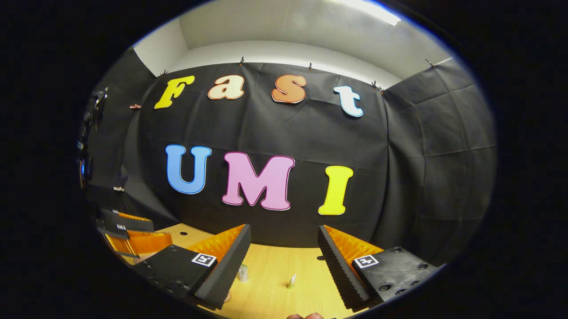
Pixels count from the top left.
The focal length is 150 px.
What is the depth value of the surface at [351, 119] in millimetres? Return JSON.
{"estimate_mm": 751}
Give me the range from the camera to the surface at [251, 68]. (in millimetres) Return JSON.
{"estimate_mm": 781}
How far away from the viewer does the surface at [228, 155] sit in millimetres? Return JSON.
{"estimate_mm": 704}
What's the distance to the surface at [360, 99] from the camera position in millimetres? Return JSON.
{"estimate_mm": 785}
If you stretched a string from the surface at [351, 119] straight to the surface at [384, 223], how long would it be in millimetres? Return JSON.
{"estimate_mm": 772}
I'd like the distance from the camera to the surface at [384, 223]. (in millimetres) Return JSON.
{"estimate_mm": 657}
